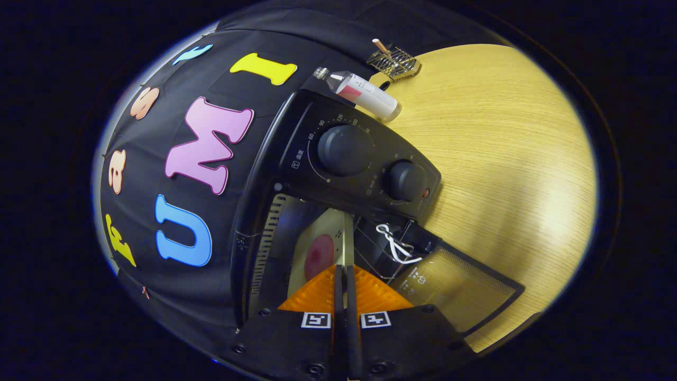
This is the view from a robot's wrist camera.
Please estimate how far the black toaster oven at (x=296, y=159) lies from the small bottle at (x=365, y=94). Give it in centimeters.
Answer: 27.6
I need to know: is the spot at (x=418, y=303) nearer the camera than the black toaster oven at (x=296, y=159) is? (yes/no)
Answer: No.
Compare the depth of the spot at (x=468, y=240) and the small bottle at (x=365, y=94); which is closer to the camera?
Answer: spot at (x=468, y=240)
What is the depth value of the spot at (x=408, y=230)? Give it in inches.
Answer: 7.2
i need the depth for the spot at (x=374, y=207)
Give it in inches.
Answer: 5.9
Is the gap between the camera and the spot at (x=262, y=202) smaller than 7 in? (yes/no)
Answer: Yes.
